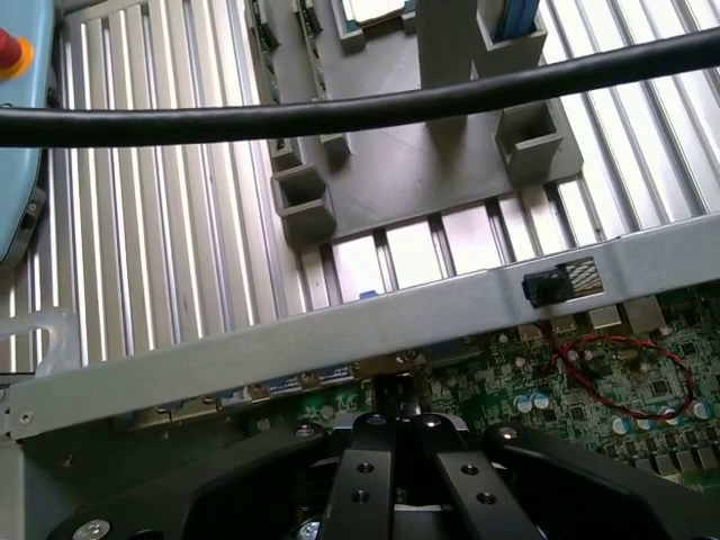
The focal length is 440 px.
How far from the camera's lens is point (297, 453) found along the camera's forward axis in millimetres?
101

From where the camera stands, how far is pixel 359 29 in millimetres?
324

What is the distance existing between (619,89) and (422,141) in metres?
0.139

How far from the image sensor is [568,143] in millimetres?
293

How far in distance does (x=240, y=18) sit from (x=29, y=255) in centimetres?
26.1

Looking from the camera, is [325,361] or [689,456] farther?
[689,456]

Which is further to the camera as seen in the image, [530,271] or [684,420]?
[684,420]

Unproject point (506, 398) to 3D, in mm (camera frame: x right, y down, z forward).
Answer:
(85, 71, 254)

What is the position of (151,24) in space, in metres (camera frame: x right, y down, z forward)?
(-0.184, -0.222, 0.388)

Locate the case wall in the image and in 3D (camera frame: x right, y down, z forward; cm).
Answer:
(338, 336), at (-0.6, 1.7, 12.5)

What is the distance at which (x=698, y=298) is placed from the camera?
0.246m

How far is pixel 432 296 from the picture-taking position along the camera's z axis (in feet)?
0.401

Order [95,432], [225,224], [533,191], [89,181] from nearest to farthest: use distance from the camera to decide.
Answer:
[95,432]
[533,191]
[225,224]
[89,181]

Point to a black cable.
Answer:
(338, 114)

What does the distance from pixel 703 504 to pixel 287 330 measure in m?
0.098

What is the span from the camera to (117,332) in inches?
12.85

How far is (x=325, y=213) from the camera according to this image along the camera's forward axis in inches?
11.23

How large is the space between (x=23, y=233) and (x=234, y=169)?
0.578ft

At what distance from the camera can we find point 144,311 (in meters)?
0.326
